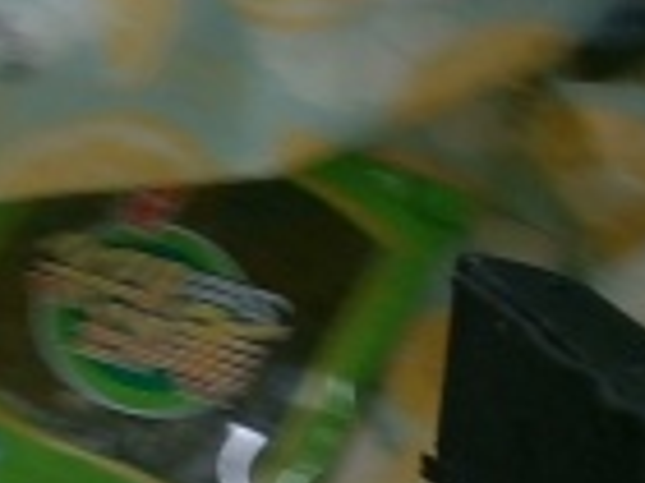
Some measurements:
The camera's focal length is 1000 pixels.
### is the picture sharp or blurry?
it's quite blurry, so the fine details are hard to make out.

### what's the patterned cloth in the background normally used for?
covering a surface

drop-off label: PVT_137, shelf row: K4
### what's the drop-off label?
the drop-off label is PVT_137.

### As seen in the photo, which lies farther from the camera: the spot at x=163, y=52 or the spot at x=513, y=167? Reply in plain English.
It would be the spot at x=513, y=167.

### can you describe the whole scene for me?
a shiny packet with green edges, a dark middle and a round green emblem lies on the left, on a pale surface patterned with yellow-orange shapes. a black angular object sticks in at the lower right. the whole view is blurry and dimly lit.

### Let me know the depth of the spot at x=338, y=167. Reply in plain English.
26.9 cm.

